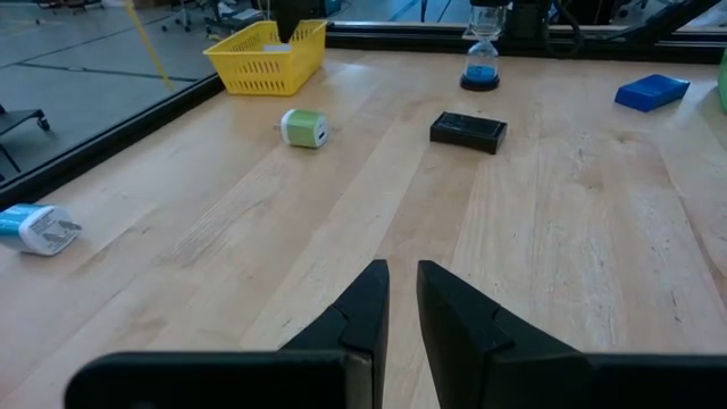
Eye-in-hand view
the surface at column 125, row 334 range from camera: 20.2 cm
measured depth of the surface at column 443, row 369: 8.1 cm
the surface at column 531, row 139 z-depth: 33.2 cm
